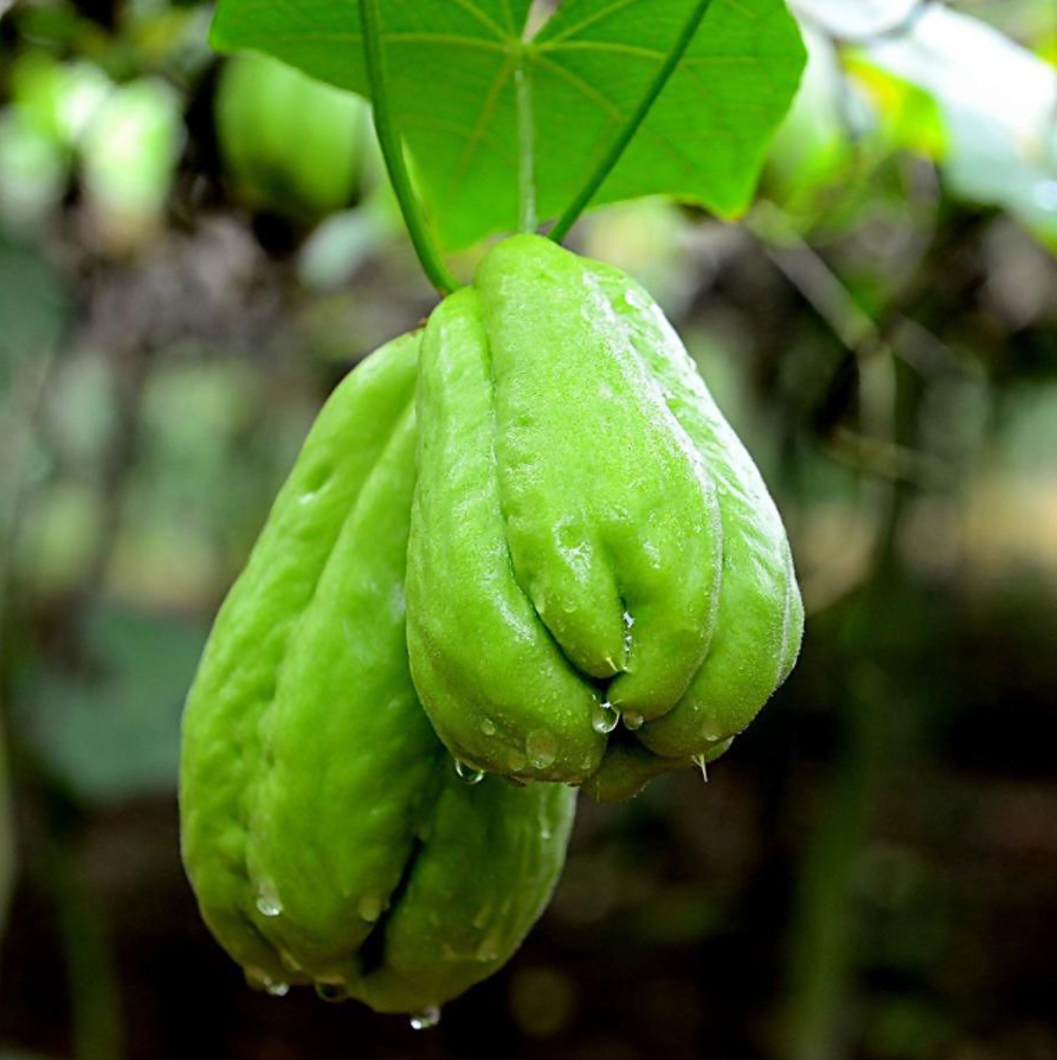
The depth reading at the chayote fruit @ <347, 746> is 16.4 inches.
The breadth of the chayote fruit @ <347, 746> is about 3.0 inches.
